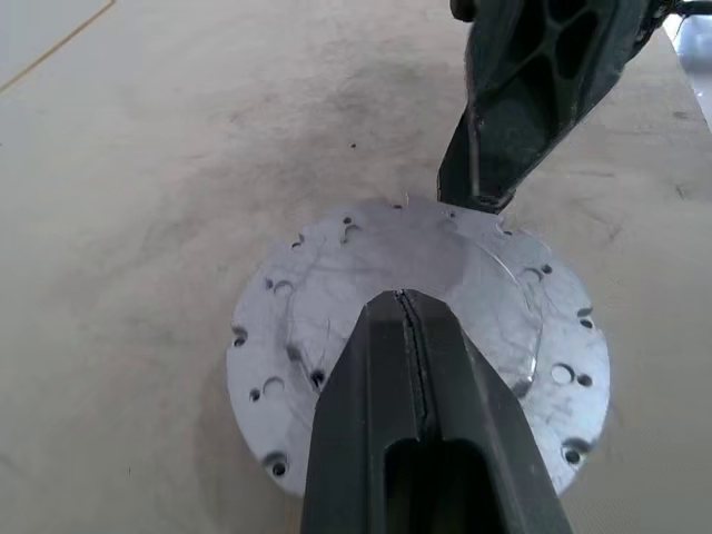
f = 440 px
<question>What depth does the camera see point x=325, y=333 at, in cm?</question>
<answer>10.2</answer>
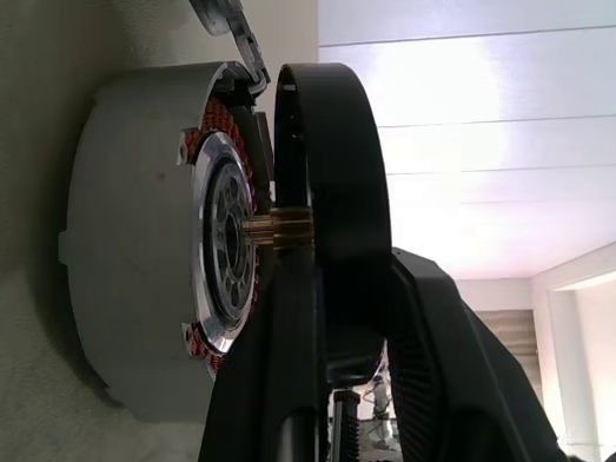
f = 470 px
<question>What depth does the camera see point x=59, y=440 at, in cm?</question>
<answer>8.9</answer>
